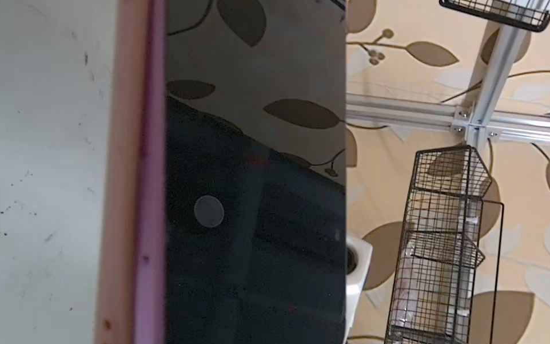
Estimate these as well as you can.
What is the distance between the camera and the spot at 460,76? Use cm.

61.4cm.

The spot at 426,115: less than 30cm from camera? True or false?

False.

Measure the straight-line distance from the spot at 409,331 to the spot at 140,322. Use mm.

467mm.

